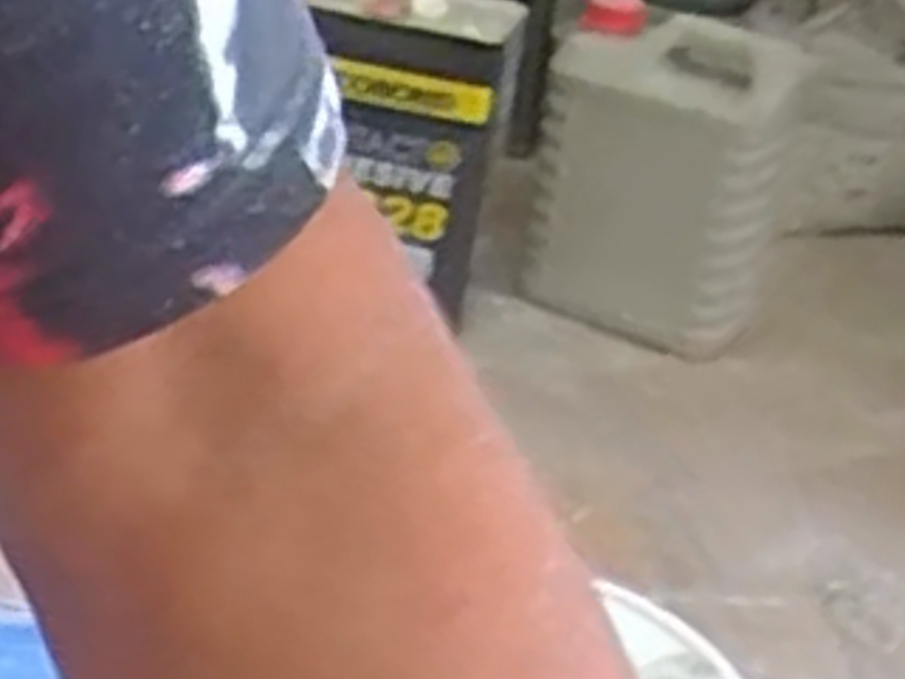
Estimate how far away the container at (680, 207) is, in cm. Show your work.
Endpoints: (692, 16), (634, 343)
Physical size ≈ 25.5 cm
Size in pixels = sqrt((692 - 634)^2 + (343 - 16)^2) = 332 px
Focal length ≈ 1680 px
Depth = focal length * physical size / size in pixels = 1680 * 25.5 / 332 = 129.0 cm
